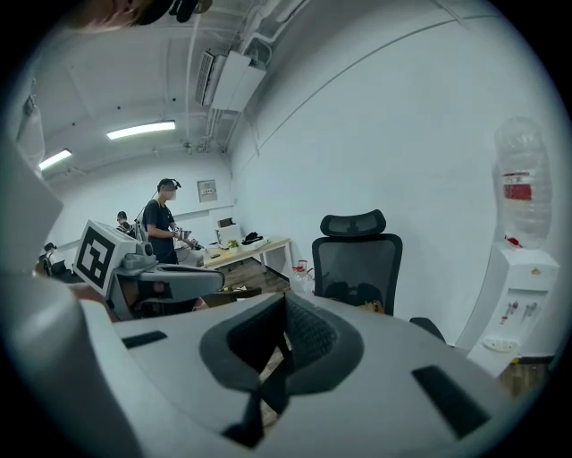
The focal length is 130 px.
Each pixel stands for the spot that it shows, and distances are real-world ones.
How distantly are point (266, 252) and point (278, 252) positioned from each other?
441mm

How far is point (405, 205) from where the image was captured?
64.1cm

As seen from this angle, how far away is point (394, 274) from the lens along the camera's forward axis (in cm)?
55.4

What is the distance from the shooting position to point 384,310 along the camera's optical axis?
1.654 feet

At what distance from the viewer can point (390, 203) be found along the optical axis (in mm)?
716

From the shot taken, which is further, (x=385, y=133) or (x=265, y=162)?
(x=265, y=162)

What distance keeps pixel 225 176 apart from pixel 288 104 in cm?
275.3

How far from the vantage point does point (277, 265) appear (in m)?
2.15

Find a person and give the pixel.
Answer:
[161, 228]

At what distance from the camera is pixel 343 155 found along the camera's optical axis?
0.90 m

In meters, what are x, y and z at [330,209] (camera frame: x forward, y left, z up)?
(1.116, -0.383, 0.153)

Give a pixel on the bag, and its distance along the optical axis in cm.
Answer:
[372, 306], 50.7 cm

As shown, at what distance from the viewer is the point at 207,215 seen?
3186 mm

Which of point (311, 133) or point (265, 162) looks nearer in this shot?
point (311, 133)

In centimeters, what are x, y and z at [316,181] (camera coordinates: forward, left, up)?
(117.2, -28.4, 42.3)

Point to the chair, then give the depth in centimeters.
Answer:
[357,259], 69.6 centimeters

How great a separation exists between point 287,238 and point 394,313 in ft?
4.36

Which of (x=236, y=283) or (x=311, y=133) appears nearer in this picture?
(x=311, y=133)

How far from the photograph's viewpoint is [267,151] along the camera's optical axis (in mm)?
1727

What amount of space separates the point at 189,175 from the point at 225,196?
1.08m
